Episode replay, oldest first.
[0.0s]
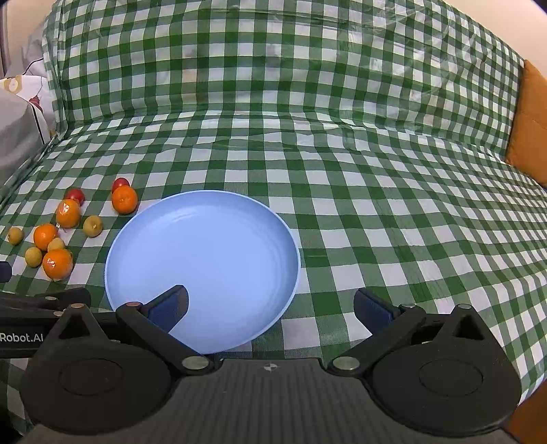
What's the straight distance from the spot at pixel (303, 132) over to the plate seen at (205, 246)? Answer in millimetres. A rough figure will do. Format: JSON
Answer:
{"result_mm": 312}
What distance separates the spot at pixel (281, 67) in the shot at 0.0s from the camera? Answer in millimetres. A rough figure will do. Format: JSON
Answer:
{"result_mm": 484}
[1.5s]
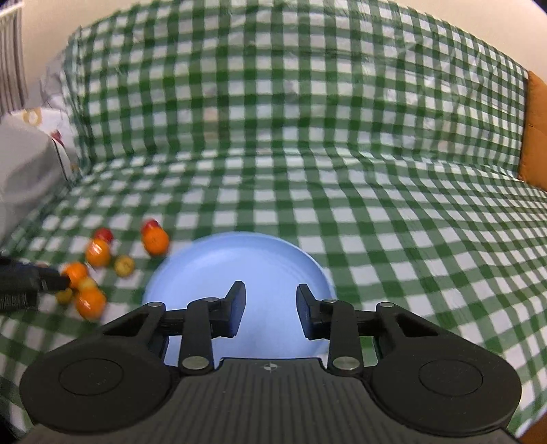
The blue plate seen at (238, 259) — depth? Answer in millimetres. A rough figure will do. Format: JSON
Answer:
{"result_mm": 318}
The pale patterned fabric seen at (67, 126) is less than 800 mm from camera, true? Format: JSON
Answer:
{"result": true}
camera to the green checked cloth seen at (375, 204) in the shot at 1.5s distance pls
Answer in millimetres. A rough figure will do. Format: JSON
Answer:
{"result_mm": 415}
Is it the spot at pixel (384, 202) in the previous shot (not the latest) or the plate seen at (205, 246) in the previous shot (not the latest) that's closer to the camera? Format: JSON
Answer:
{"result": "plate seen at (205, 246) in the previous shot (not the latest)"}
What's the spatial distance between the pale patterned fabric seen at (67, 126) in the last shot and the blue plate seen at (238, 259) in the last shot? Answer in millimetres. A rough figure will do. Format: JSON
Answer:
{"result_mm": 566}
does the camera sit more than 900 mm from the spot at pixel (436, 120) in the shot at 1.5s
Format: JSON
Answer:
{"result": false}
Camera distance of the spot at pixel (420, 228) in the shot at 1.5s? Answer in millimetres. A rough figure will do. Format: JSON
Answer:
{"result_mm": 369}
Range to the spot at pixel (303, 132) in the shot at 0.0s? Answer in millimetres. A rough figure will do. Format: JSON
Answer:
{"result_mm": 470}
